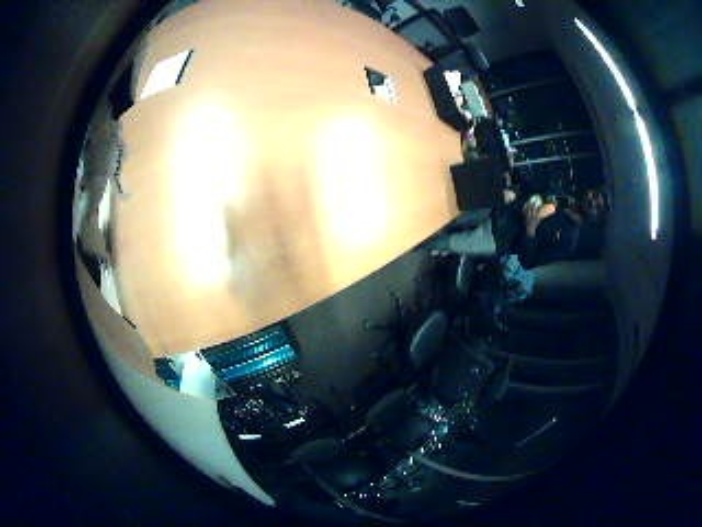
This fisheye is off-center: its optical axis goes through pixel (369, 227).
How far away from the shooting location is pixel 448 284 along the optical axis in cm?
217.0

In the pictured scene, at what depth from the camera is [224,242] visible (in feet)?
0.837

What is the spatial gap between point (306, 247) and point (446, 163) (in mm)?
891

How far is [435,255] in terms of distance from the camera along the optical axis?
7.225ft

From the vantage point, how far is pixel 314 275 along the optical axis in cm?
37.9

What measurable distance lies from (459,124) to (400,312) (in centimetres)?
181.4

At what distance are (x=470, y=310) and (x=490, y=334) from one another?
50.9 centimetres

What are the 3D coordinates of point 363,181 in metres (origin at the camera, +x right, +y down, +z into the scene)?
(-0.026, -0.133, 0.484)

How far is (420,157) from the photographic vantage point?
697 mm

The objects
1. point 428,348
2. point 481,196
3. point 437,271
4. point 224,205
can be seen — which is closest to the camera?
point 224,205

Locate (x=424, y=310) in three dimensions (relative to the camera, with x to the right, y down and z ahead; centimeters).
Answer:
(71.9, 116.3, 201.3)

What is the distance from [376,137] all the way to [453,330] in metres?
2.150

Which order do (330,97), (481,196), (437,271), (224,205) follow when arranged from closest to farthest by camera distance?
(224,205)
(330,97)
(481,196)
(437,271)

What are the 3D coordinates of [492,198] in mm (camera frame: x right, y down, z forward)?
(683, -150, 787)

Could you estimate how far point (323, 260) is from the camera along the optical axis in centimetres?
39.6

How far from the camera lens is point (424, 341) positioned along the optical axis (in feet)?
3.665

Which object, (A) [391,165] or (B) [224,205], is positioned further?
(A) [391,165]

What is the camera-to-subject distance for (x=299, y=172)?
362 millimetres

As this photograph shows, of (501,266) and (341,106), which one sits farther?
(501,266)

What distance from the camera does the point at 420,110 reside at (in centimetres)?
73.8

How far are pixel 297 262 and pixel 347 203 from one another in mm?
205

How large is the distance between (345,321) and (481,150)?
1.784 meters

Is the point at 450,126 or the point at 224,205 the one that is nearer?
the point at 224,205
